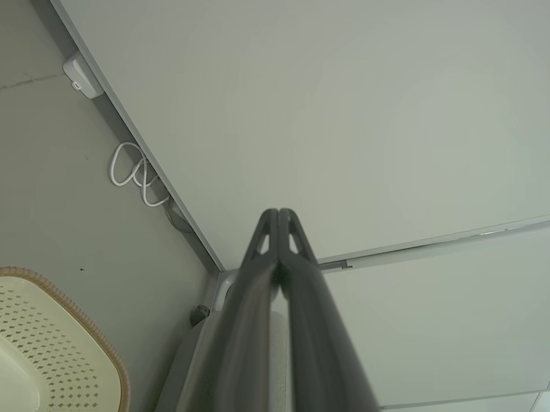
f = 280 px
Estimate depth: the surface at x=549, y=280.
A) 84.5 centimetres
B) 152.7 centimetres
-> A)
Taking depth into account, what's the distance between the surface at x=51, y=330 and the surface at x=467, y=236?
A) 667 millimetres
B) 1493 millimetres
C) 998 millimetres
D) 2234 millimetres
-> C)
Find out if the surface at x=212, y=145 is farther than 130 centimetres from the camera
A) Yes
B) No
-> B)
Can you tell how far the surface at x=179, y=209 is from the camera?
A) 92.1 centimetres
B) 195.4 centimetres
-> A)
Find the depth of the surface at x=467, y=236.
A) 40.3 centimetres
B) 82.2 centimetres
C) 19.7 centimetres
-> B)
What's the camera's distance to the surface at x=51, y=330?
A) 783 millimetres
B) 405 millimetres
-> B)
